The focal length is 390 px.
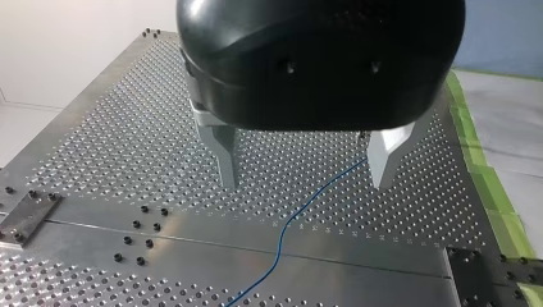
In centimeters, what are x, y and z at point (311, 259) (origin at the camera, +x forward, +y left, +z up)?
(53.9, -5.0, -13.0)

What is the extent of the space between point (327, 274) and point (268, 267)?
0.079 m

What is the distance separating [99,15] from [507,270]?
1.648 metres

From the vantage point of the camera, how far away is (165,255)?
0.527m

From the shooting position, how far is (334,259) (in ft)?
1.774

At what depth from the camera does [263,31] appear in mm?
76

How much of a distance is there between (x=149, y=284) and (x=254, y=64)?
47.1cm

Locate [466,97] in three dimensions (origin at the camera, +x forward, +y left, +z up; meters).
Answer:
(0.927, -0.453, 0.161)

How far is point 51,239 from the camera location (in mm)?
534

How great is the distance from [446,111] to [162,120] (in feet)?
2.012

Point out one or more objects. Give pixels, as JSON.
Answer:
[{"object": "blue cable", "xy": [306, 204]}]

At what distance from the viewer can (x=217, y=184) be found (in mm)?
640

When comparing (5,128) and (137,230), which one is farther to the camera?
(5,128)

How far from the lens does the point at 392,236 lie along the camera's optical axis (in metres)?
0.580

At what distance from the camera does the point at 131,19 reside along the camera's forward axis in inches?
61.76

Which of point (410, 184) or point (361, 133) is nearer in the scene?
point (410, 184)

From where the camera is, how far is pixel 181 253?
53.1 centimetres

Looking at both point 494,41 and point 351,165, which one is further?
point 494,41
